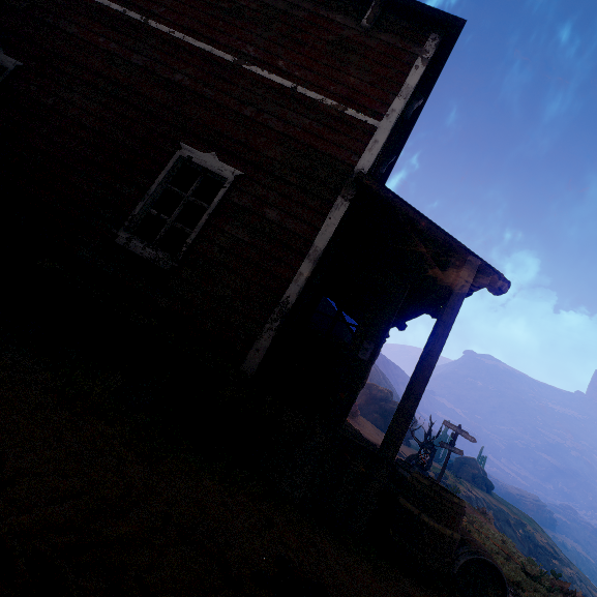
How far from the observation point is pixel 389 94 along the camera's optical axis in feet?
16.3

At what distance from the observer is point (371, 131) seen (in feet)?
15.7

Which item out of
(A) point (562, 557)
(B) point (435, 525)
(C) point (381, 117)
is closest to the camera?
(B) point (435, 525)

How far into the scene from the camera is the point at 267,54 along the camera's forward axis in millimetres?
5085

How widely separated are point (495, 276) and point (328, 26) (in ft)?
15.4

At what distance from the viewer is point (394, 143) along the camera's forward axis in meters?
7.81

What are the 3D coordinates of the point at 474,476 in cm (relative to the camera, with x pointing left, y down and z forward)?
(-2269, 2297, 4446)

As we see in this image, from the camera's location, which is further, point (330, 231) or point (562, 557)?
point (562, 557)

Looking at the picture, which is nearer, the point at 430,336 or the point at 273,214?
the point at 430,336

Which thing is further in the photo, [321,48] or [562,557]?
[562,557]

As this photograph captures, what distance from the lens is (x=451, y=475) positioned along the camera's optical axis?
1436 inches

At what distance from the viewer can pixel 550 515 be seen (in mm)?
77029

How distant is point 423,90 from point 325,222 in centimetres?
400

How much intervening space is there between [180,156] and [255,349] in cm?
296

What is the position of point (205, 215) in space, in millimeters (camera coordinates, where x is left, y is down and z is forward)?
(1272, -1129, 4423)

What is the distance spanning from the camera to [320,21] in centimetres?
524

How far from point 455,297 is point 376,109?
119 inches

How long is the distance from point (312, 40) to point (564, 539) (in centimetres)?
10530

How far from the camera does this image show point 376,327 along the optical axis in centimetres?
471

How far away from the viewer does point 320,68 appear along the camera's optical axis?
503 centimetres

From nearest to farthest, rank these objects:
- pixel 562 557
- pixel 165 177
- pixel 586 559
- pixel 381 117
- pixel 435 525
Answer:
1. pixel 435 525
2. pixel 165 177
3. pixel 381 117
4. pixel 562 557
5. pixel 586 559

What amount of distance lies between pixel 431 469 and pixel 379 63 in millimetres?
39106

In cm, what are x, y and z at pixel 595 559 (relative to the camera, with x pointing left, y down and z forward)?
(-6595, 5790, 7787)
